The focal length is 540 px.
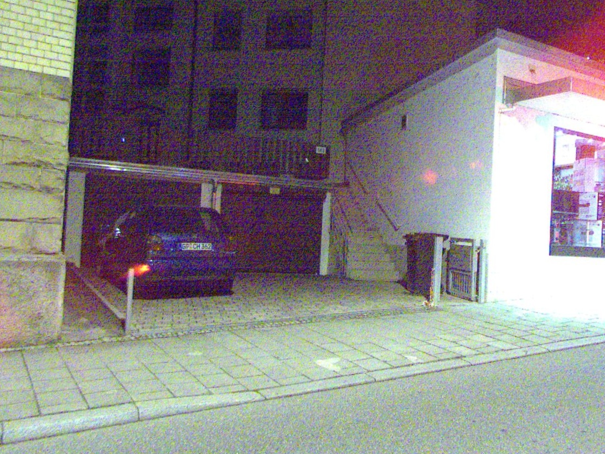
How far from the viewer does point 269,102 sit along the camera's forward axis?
20.0 m

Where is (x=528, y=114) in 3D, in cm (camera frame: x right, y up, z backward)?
(393, 186, -934)

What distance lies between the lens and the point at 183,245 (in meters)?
8.11

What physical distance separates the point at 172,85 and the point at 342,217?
838 centimetres

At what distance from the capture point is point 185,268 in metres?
8.13

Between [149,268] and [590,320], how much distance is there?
6.19 m

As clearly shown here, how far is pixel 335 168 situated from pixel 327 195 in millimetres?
3655

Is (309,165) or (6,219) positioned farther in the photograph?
(309,165)

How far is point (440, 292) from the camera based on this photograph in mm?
9292

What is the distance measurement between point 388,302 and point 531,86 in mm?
3963

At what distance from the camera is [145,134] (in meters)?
12.2

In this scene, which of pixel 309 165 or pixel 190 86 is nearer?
pixel 309 165

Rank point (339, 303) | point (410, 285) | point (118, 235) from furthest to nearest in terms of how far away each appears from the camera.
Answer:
point (410, 285)
point (118, 235)
point (339, 303)

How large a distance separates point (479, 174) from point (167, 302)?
5.40 m

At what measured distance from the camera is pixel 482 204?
29.5ft

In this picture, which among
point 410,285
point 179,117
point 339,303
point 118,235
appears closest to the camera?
point 339,303

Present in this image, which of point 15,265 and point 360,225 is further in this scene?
point 360,225

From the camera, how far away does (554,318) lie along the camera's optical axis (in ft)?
24.5

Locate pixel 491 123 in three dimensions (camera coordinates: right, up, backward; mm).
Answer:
(3135, 1639, -8918)

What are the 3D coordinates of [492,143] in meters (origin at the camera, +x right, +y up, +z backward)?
(3.14, 1.33, -8.93)

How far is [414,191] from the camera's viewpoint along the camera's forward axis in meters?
11.6

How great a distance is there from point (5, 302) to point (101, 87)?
1575 cm

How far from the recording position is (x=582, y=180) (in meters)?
10.8
